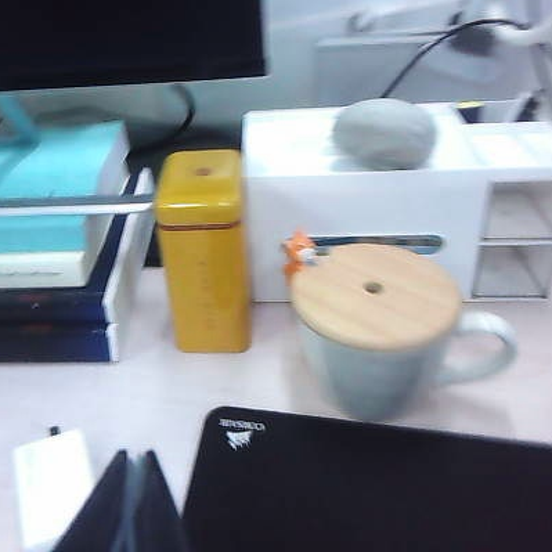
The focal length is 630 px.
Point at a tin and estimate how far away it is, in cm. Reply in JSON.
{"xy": [202, 248], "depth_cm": 42.9}
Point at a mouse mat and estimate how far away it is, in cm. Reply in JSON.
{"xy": [407, 483], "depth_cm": 37.7}
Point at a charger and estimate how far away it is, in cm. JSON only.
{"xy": [53, 486], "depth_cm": 37.6}
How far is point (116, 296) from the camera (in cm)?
48.9
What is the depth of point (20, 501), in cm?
37.2
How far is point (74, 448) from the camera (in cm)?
39.7
